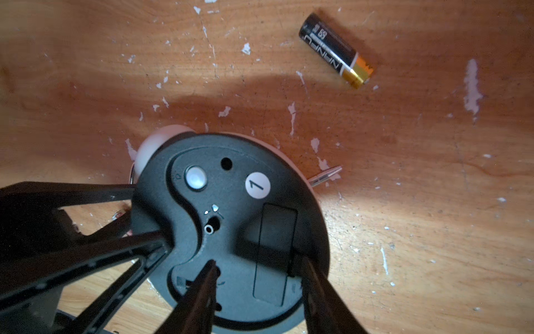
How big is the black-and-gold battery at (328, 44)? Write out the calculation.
True size ~ 4.8 cm
Edges: (304, 21), (366, 80)
Apparent size = sqrt((366 - 304)**2 + (80 - 21)**2) = 86 px
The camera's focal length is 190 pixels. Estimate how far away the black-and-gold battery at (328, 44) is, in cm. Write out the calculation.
Depth = focal length * true size / apparent size = 190 * 4.8 / 86 = 10.6 cm
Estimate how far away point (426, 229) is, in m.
0.127
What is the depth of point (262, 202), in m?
0.096
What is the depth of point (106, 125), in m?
0.176
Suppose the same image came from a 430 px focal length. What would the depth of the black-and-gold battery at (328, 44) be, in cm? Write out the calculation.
Depth = focal length * true size / apparent size = 430 * 4.8 / 86 = 24.0 cm
